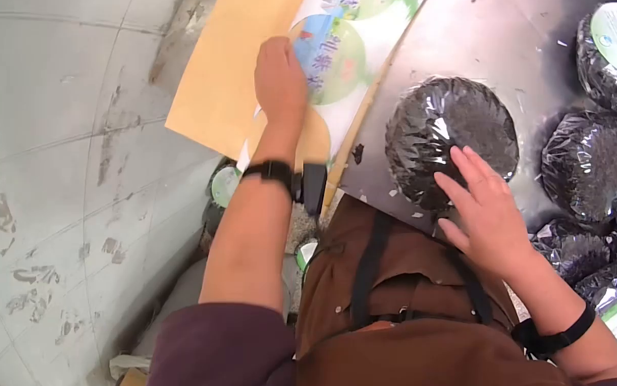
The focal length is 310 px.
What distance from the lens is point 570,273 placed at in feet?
1.270

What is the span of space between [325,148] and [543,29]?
42.6 centimetres

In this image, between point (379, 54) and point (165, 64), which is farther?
point (165, 64)

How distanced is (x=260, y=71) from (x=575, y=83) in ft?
1.769

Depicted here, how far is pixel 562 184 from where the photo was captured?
0.374m

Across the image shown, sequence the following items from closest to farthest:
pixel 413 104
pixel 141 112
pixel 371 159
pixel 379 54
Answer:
pixel 413 104 → pixel 379 54 → pixel 371 159 → pixel 141 112

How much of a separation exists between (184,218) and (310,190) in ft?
2.874

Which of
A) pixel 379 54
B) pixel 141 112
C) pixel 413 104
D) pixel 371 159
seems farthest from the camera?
pixel 141 112

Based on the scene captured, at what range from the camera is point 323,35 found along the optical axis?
428mm

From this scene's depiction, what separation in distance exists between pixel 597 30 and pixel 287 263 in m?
1.332

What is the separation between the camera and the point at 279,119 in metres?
0.411

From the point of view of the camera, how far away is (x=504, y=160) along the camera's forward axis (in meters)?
0.373

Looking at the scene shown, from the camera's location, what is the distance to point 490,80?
415 millimetres

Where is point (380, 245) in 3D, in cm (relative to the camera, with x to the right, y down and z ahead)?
(11.0, 8.4, 47.8)

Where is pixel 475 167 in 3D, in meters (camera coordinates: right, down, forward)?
(0.185, -0.026, 0.313)

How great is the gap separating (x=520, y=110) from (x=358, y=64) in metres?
0.288

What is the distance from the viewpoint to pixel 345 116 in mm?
461

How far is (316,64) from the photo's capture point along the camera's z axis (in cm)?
44.5

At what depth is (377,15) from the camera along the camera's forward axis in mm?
401

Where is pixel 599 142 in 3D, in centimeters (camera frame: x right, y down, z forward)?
(43.1, -6.8, 31.5)

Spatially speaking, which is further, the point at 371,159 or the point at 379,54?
the point at 371,159

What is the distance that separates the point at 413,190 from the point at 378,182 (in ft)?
0.369
